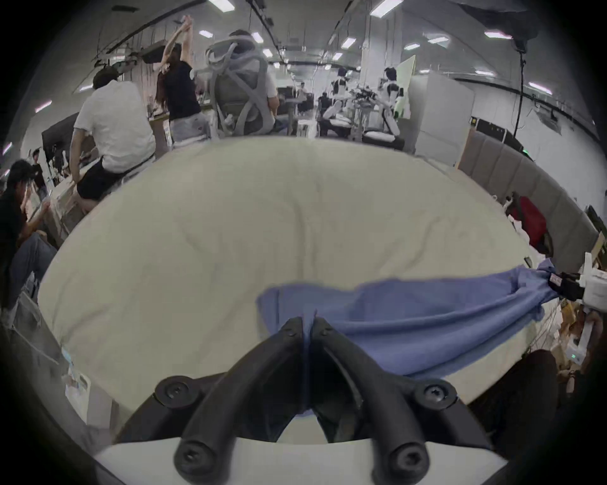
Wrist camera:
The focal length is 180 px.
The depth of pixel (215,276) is 9in.
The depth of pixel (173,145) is 43in.
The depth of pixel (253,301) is 8in.
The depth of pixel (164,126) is 51in.
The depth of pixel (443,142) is 87in.
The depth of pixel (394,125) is 91in.
